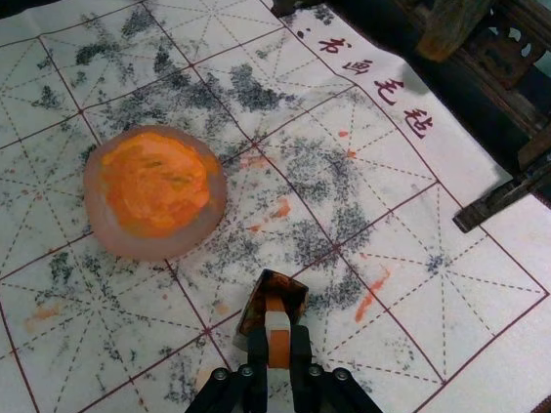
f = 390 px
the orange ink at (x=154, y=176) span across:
6.9cm
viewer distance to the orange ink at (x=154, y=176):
26.4cm
